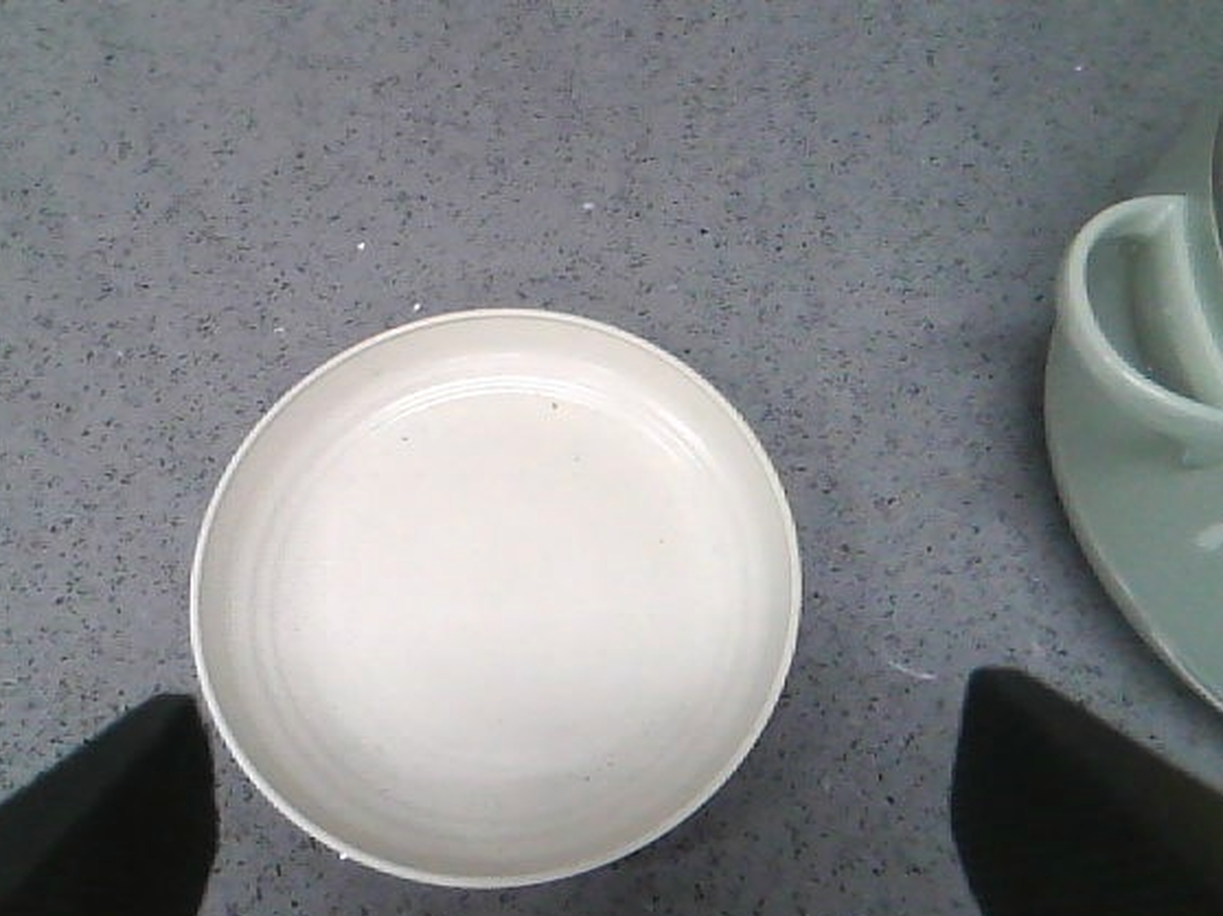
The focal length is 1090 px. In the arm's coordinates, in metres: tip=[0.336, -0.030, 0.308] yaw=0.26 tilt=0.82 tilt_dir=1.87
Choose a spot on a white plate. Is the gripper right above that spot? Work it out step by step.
White plate: at (498, 579)
Spot straight below the gripper: (588, 910)
Error right in the image ≈ -0.030 m
Error up in the image ≈ 0.103 m
Image right, in the arm's axes = (cos(yaw), sin(yaw)) = (cos(0.26), sin(0.26)) = (0.966, 0.257)
Image up, in the arm's axes = (-sin(yaw), cos(yaw)) = (-0.257, 0.966)
Move = error right * image right + error up * image up = -0.030 * (0.966, 0.257) + 0.103 * (-0.257, 0.966) = (-0.055, 0.092) m
Goal = tip + move = (0.336, -0.030) + (-0.055, 0.092) = (0.281, 0.062) m
Length of the move = sqrt((-0.055)^2 + 0.092^2) = 0.107 m
Lined up (within 0.02 m)? 0.107 >= 0.02, so no
